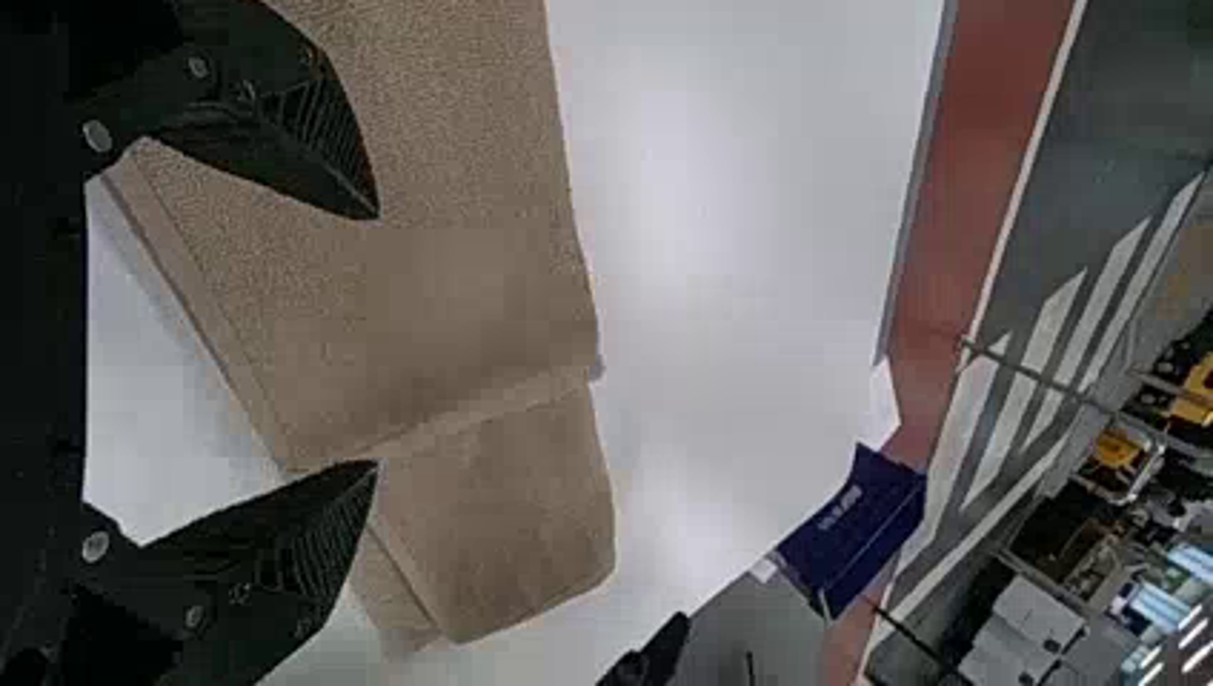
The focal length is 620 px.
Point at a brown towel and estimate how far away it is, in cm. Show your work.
Position in the image: (399, 327)
Edges: (210, 346), (588, 283)
Size in the image = √((588 − 210)² + (346 − 283)²) = 383 px
True size ≈ 18.0 cm
Depth = focal length × true size / size in the image = 620 × 18.0 / 383 = 29.1 cm
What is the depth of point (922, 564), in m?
4.927
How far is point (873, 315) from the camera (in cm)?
61.5
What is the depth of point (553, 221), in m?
0.312
